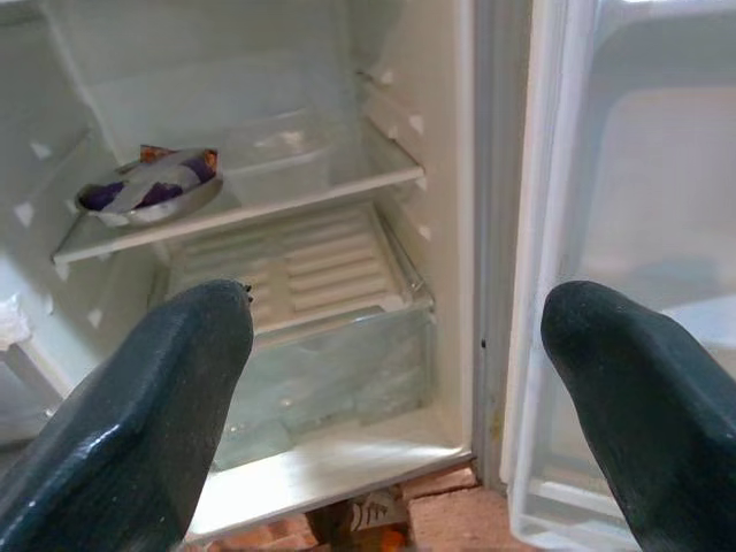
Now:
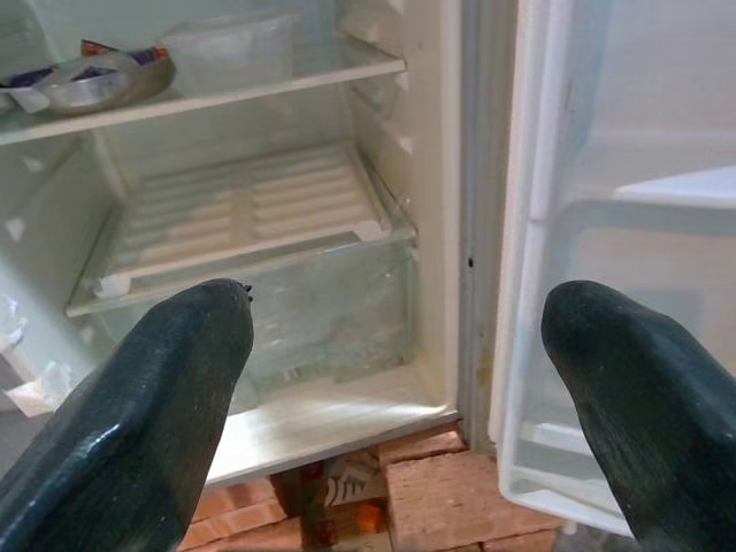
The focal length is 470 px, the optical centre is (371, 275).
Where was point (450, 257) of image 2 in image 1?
[465, 333]
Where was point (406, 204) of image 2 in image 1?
[425, 277]
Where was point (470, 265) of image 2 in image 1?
[483, 346]
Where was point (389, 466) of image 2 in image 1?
[411, 501]
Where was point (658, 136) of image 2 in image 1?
[637, 270]
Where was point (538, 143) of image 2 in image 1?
[540, 293]
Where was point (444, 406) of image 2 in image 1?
[459, 448]
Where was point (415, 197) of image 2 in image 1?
[433, 274]
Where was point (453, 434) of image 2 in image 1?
[468, 470]
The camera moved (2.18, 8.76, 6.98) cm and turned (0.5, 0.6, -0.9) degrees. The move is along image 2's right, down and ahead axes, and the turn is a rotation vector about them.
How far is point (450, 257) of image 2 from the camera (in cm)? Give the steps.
Match in image 1: (465, 333)
Lens distortion: small
Without the rotation = (465, 333) rotated by (-0.5, -0.6, 0.9) degrees = (459, 338)
Parallax in y = 338 - 257 = 81 px
Pixels from centre = 338 - 275 = 63 px
Depth = (focal length * move down - pixels from centre * move ahead) / parallax = (470 * 8.76 - 63 * 6.98) / 81 = (4117.2 - 439.74) / 81 = 3677.46 / 81 = 45.4 cm
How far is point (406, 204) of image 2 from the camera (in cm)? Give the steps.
Match in image 1: (425, 277)
Lens distortion: small
Without the rotation = (425, 277) rotated by (-0.5, -0.6, 0.9) degrees = (420, 282)
Parallax in y = 282 - 204 = 78 px
Pixels from centre = 282 - 275 = 7 px
Depth = (focal length * move down - pixels from centre * move ahead) / parallax = (470 * 8.76 - 7 * 6.98) / 78 = (4117.2 - 48.86) / 78 = 4068.34 / 78 = 52.2 cm
